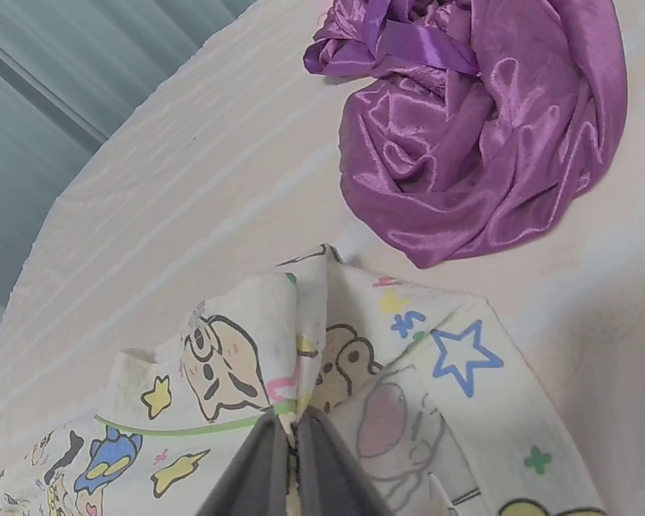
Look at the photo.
In camera coordinates, the spot at <49, 110> has a depth of 41.4 inches.
In camera coordinates, the spot at <21, 162> has a depth of 44.8 inches.
In camera coordinates, the spot at <415, 19> has a depth of 7.4 inches.
In camera coordinates, the spot at <462, 12> has a depth of 6.0 inches.
In camera coordinates, the spot at <579, 211> has a depth of 4.3 inches.
In camera coordinates, the spot at <352, 408> has a depth of 4.6 inches.
Measured in 3D, the distance from the spot at <21, 162> to the spot at <49, 110> is 13.1 inches.
